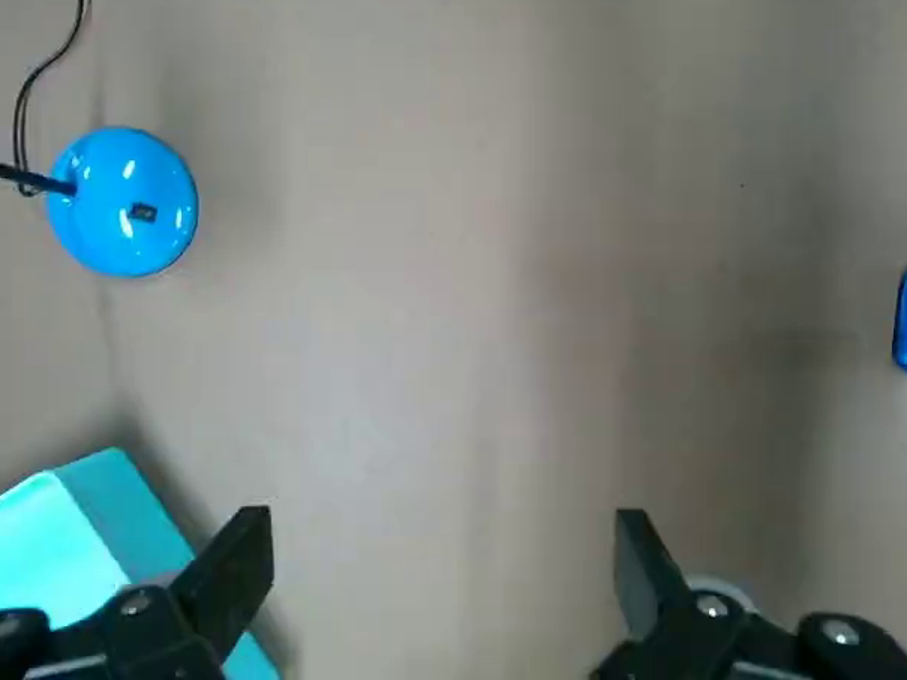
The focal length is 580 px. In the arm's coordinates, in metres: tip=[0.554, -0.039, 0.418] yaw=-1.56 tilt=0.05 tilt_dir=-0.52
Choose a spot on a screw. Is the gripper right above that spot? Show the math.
Screw: pixel (837, 631)
Going straight down, the gripper lands at: (466, 343)
Offset right in the image ≈ 0.063 m
Offset up in the image ≈ 0.009 m (measured parallel to the ground, though from here the point appears below the landing spot)
Image right, in the arm's axes = (cos(yaw), sin(yaw)) = (cos(-1.56), sin(-1.56)) = (0.011, -1.000)
Image up, in the arm's axes = (-sin(yaw), cos(yaw)) = (1.000, 0.011)
Move = offset right × image right + offset up × image up = 0.063 × (0.011, -1.000) + 0.009 × (1.000, 0.011) = (0.010, -0.063) m
New position = tip + move = (0.554, -0.039) + (0.010, -0.063) = (0.564, -0.102) m
Distance to move = √(0.010² + (-0.063)²) = 0.064 m
Lined up (within 0.02 m)? 0.064 ≥ 0.02, so no
